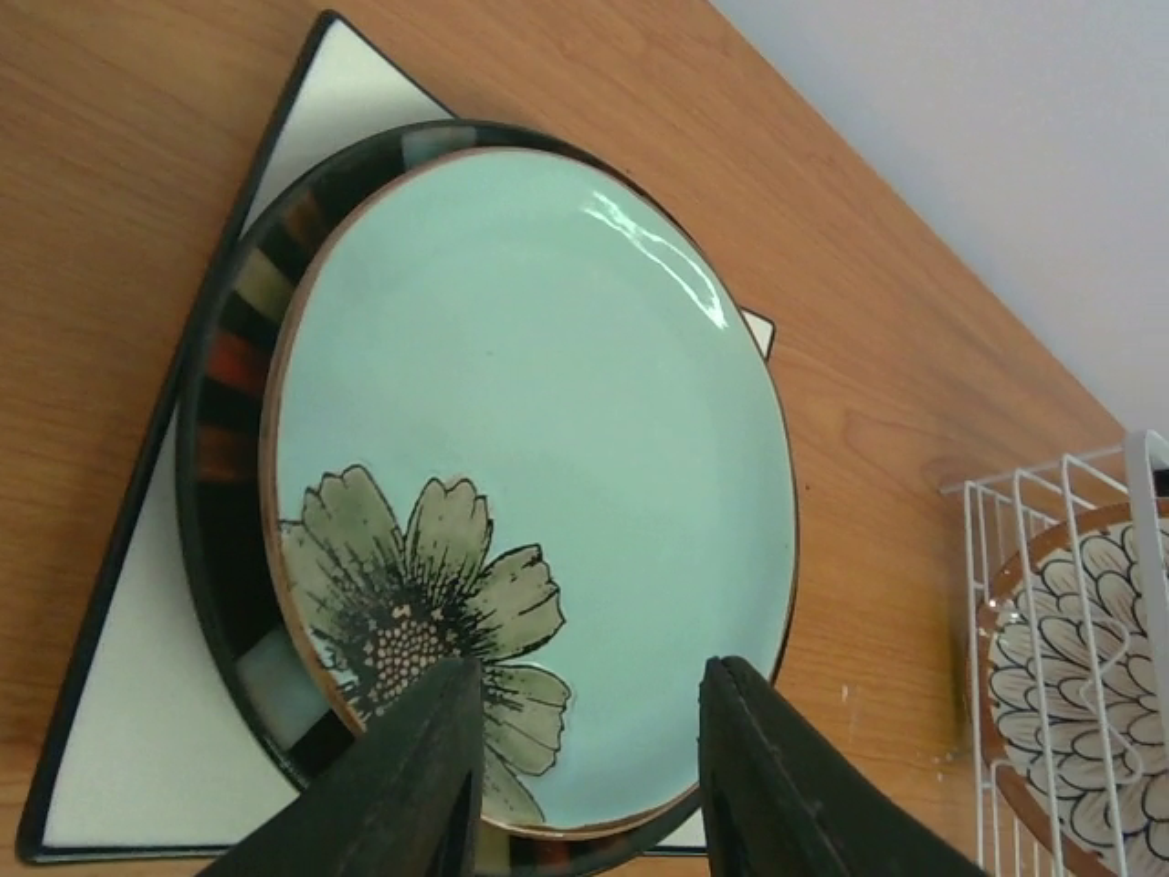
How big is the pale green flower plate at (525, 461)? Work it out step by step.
Physical span ≈ 18.9 cm
Edge pixels: (528, 152), (528, 832)
Span in pixels = 832 - 152 = 680 px
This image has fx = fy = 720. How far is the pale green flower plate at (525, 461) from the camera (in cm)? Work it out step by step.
Depth = focal length * physical span / span in pixels = 720 * 18.9 / 680 = 20.0 cm
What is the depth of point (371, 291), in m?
0.185
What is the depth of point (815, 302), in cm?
40.0
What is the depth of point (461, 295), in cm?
20.8
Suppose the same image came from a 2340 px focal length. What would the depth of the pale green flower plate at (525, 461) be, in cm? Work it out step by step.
Depth = focal length * physical span / span in pixels = 2340 * 18.9 / 680 = 65.0 cm
